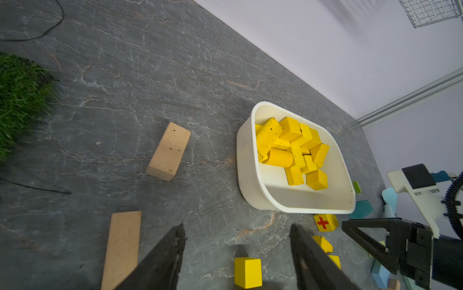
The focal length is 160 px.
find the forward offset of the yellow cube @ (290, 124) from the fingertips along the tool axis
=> ~8.4 inches
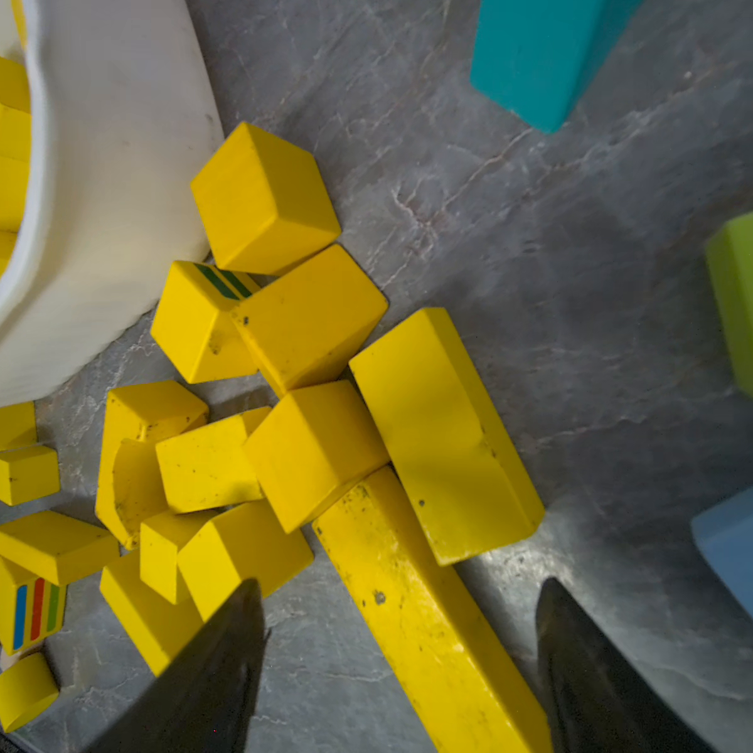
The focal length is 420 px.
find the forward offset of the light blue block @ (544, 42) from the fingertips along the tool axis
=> ~2.0 inches
